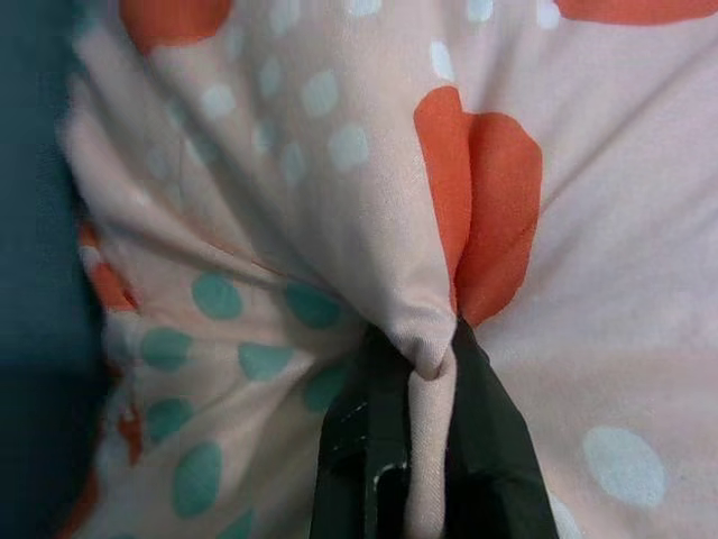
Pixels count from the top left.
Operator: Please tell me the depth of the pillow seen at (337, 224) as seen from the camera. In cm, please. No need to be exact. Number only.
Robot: 8
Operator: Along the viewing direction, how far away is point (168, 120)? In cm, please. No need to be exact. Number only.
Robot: 11
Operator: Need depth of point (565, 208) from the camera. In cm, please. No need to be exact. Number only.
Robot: 9
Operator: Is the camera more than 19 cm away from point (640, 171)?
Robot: nope
